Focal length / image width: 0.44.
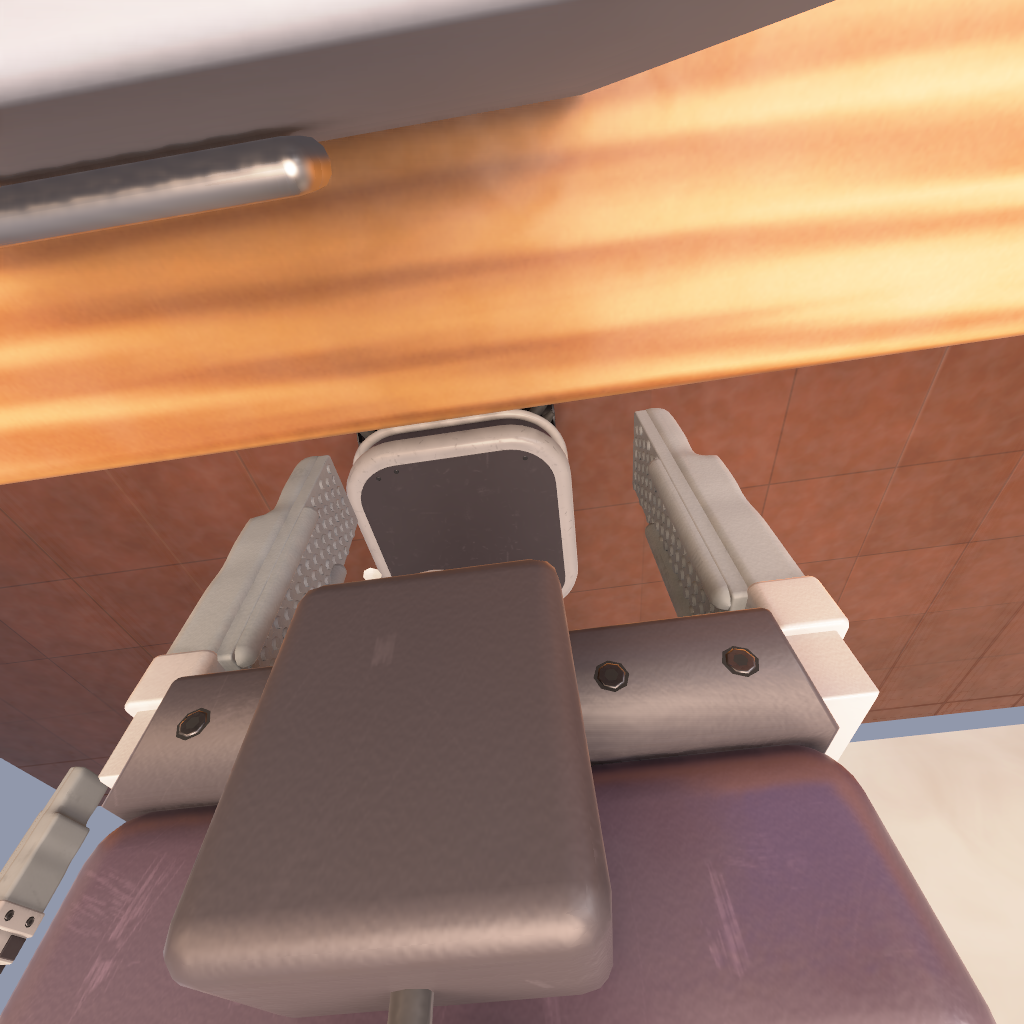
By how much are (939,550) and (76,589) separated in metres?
2.360

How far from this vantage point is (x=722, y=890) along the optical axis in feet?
0.154

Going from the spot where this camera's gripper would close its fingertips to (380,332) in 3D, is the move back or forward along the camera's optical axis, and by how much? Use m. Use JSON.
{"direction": "forward", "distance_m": 0.049}

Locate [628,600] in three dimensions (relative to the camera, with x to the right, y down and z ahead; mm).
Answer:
(342, 260, 1415)

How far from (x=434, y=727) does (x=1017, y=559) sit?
1.977m

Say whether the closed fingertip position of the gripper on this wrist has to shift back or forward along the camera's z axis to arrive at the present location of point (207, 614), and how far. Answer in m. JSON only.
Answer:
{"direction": "back", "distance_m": 0.056}

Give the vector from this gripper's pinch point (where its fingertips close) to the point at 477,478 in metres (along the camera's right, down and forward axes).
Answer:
(-0.051, -0.044, 0.669)

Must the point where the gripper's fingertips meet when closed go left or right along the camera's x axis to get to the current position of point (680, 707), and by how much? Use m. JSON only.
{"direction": "right", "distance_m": 0.030}

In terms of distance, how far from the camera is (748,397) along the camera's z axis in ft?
3.360

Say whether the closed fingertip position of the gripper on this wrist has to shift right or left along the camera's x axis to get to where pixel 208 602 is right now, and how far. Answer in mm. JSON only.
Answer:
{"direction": "left", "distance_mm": 57}

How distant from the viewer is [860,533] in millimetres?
1286

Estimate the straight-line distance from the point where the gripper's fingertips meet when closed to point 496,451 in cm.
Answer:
64.4

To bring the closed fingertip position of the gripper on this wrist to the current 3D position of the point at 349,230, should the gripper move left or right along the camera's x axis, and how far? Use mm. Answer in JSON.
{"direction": "left", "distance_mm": 53}

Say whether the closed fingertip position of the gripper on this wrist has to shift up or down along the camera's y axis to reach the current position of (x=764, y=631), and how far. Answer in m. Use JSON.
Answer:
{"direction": "down", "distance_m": 0.031}

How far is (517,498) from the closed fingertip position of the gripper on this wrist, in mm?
700

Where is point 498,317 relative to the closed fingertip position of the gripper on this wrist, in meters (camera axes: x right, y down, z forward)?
(0.003, -0.069, 0.047)

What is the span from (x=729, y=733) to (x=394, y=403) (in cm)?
20.2

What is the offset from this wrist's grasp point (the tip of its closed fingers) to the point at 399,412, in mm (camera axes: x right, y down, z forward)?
(-45, -34, 72)

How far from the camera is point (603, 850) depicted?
3.5 centimetres

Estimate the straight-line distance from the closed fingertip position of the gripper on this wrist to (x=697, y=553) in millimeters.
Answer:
78
